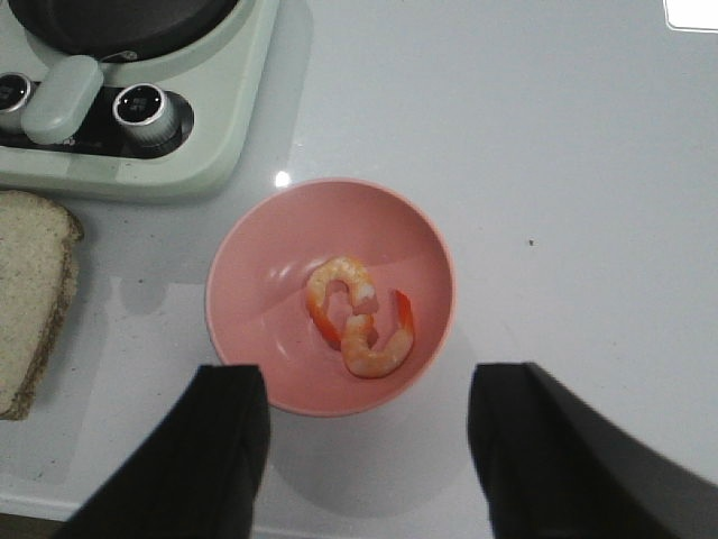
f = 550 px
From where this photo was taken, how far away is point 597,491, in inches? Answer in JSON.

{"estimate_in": 3.1}

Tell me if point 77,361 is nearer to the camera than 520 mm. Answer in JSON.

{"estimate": true}

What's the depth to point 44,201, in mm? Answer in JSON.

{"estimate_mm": 354}

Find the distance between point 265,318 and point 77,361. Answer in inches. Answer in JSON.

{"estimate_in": 4.9}

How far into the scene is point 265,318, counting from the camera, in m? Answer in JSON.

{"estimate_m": 0.335}

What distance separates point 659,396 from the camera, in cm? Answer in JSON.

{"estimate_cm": 31.7}

